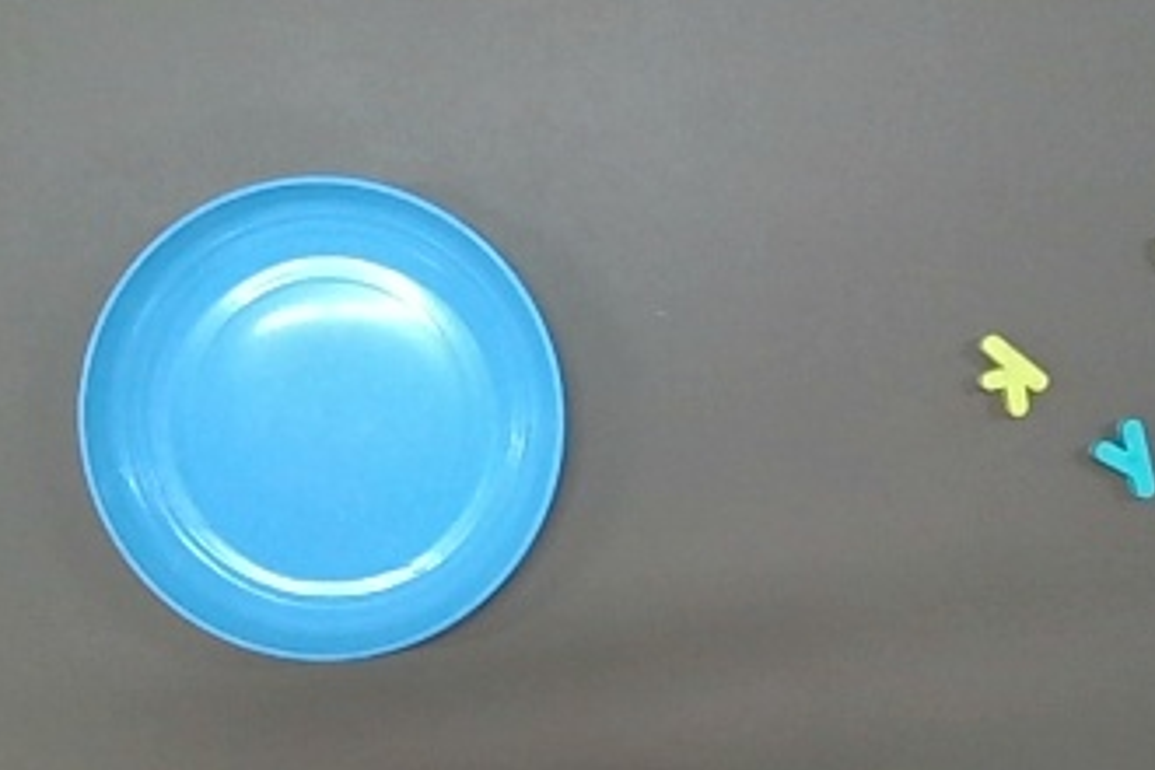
Set the gripper width for the blue plate at pixel <323, 414>: how wide is it in cm?

19.8 cm

Distance of the blue plate at pixel <323, 414> from the lens in cm?

56.9 cm

